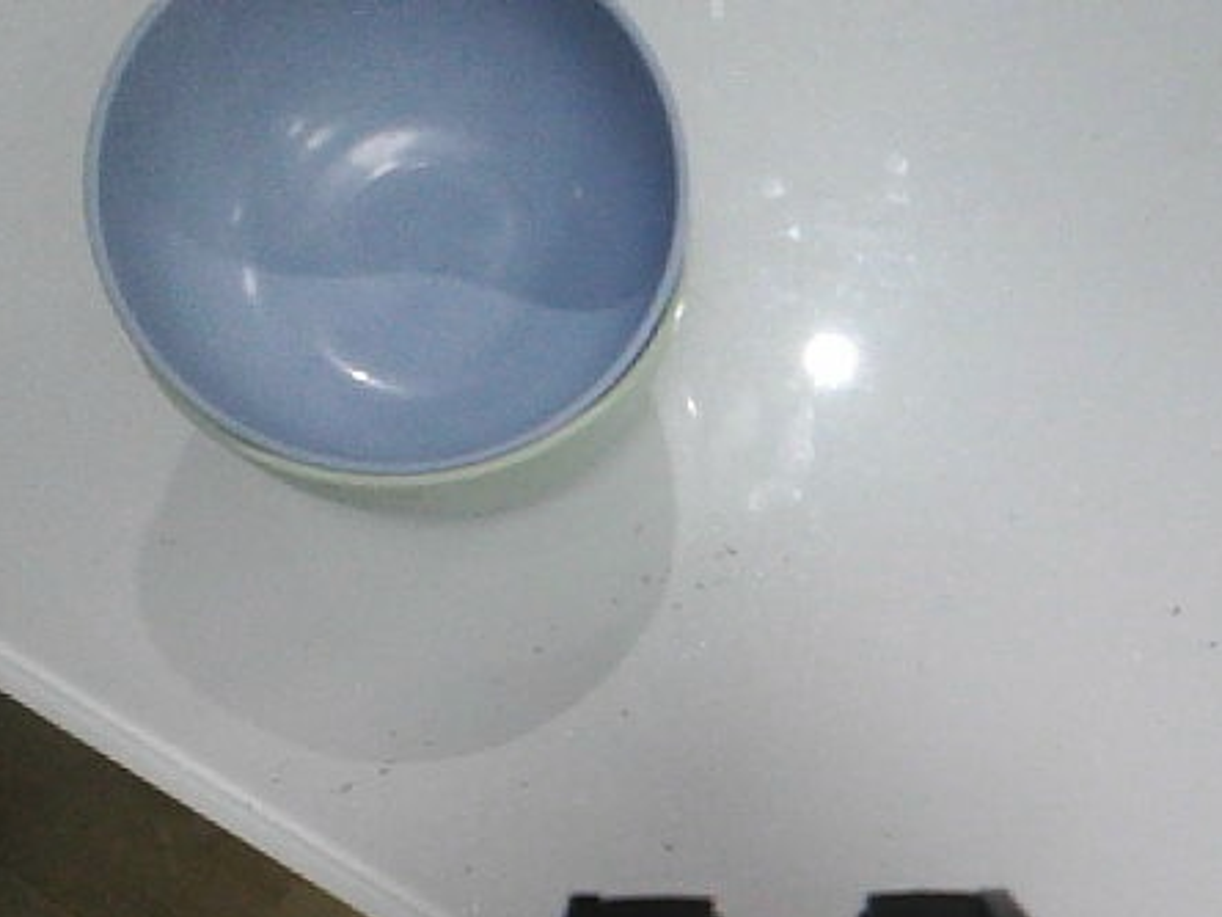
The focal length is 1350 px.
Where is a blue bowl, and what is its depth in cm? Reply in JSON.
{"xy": [389, 221], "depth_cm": 36.6}
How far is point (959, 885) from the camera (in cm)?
32.9
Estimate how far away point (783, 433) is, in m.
0.375
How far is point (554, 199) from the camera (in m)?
0.361
